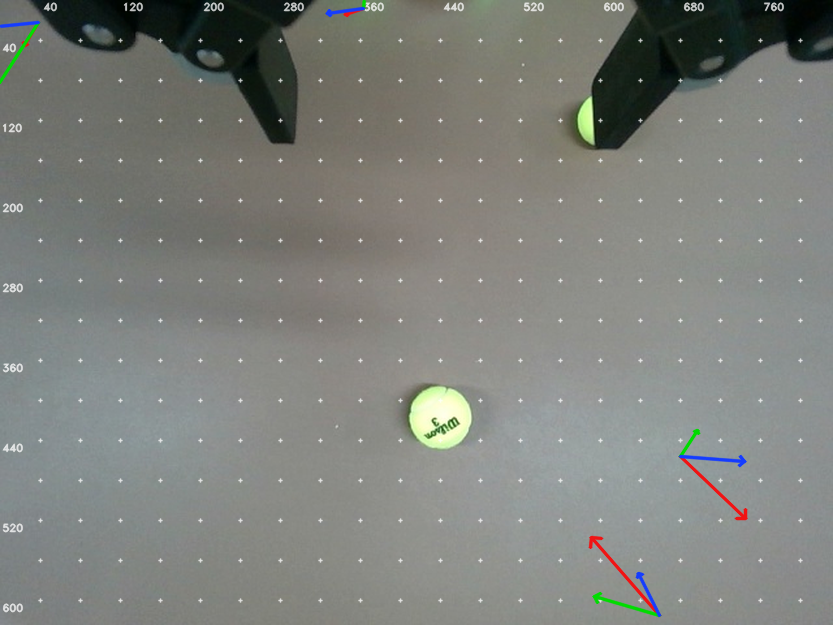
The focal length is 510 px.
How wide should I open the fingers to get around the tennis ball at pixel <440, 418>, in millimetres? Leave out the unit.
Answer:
70
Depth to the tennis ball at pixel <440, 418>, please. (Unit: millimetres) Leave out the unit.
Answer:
541
